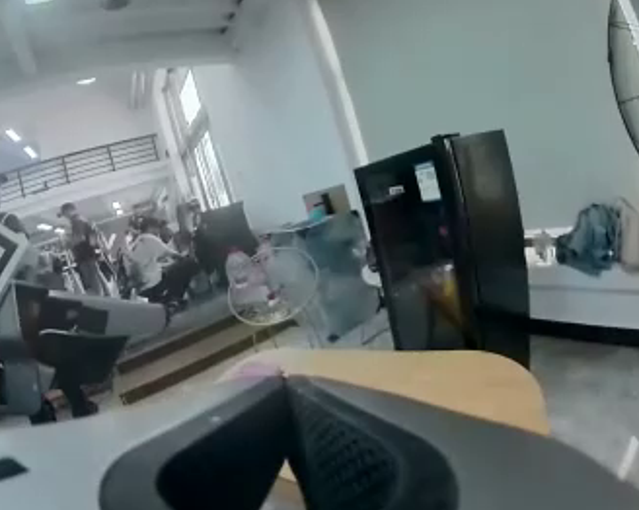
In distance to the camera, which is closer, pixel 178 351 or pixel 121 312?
pixel 121 312

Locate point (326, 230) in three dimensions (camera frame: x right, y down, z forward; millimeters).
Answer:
(48, -163, 1959)

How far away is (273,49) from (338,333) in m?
2.441

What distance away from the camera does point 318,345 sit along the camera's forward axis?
2.093 meters

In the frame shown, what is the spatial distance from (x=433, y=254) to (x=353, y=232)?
1.252 meters

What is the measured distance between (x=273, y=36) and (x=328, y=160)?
126.2cm

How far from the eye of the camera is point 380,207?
98.7 centimetres

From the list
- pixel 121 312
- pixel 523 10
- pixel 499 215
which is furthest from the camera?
pixel 523 10

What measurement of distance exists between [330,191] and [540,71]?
5.239ft

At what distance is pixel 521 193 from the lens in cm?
143.6

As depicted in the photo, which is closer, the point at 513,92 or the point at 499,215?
the point at 499,215

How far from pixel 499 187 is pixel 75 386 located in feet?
3.584

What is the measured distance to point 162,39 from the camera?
7.072 feet

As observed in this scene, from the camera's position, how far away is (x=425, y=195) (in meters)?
0.812

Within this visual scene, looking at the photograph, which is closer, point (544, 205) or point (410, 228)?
point (410, 228)

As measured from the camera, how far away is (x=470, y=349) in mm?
856

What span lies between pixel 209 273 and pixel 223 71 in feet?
8.005

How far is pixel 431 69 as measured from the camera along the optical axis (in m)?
1.521

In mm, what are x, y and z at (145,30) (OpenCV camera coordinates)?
(-1578, -2077, 1951)

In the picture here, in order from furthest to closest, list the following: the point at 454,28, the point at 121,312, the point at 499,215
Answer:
the point at 454,28 > the point at 499,215 > the point at 121,312

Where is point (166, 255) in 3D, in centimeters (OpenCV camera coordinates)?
(-150.8, 2.8, 265.2)

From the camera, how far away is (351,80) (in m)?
1.990

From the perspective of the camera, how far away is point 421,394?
727 millimetres
